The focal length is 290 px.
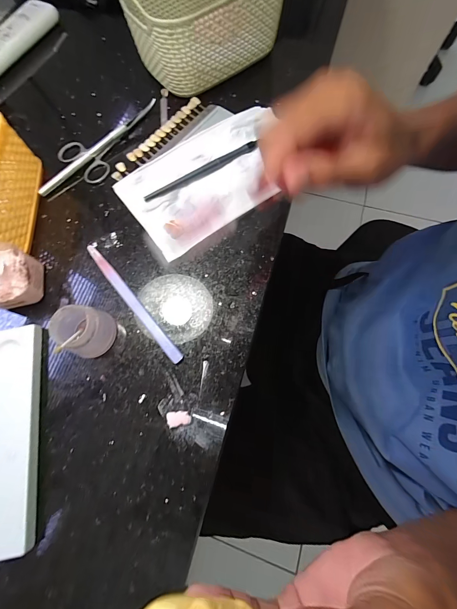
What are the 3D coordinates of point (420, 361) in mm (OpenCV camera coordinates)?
(195, 52, 308)

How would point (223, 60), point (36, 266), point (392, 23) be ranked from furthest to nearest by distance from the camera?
point (392, 23) → point (223, 60) → point (36, 266)

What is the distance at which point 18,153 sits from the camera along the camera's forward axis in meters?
0.254

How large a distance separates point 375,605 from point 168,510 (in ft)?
0.430

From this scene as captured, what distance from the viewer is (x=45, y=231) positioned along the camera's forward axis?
0.893 ft

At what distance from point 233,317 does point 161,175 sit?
16.4 cm

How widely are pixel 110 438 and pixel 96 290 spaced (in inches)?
4.81

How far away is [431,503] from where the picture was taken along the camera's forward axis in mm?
359

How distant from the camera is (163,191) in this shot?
27.0 cm

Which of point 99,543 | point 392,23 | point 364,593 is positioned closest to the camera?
point 364,593

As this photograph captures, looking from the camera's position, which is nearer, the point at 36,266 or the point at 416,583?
the point at 416,583

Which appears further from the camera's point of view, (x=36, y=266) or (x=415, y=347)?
(x=415, y=347)

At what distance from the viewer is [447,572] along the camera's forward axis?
166mm

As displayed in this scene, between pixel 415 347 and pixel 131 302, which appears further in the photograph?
pixel 415 347

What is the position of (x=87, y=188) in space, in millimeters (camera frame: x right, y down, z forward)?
(-150, -127, 285)

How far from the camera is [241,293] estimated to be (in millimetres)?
253

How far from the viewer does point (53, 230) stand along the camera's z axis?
0.893 feet

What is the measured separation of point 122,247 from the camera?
10.48 inches

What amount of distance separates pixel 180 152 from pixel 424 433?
1.207ft

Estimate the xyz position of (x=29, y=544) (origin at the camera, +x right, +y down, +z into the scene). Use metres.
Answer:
(-0.133, 0.155, 0.202)

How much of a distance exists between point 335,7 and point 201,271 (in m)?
0.711

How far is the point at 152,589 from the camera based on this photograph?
0.201 meters

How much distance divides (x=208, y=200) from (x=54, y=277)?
6.42 inches
